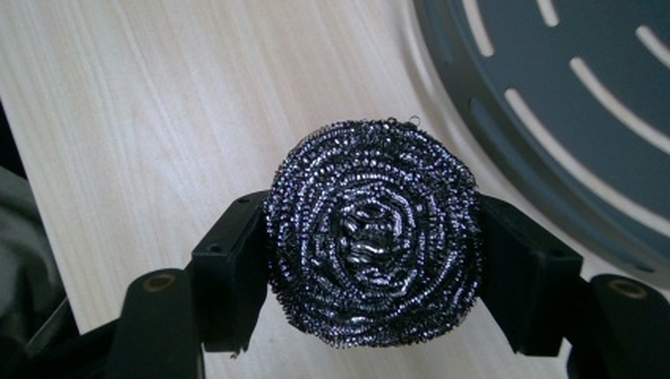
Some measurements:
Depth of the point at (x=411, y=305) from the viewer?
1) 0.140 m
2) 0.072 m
2) 0.072 m
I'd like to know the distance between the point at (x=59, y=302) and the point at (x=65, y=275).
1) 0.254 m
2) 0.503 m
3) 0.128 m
3) 0.128 m
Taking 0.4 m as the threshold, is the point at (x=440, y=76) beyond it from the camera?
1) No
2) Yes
1) No
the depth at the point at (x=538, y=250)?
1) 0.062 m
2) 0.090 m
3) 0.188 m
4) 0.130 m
1) 0.062 m
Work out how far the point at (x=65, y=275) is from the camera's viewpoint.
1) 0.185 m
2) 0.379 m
1) 0.185 m
